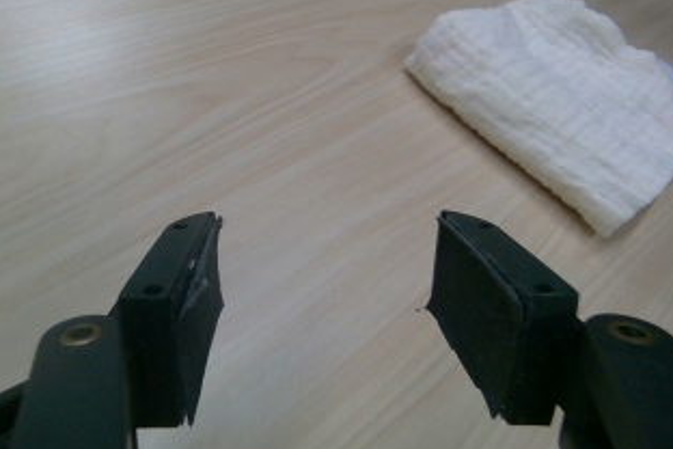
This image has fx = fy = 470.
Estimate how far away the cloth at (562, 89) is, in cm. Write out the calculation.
Real size ≈ 14.7 cm
Edge pixels: (465, 9), (671, 180)
Size in pixels = √((671 − 465)² + (180 − 9)²) = 268 px
Depth = focal length × real size ÷ size in pixels = 470 × 14.7 ÷ 268 = 25.8 cm
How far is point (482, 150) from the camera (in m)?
0.258
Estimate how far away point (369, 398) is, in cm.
16.8
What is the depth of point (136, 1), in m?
0.269
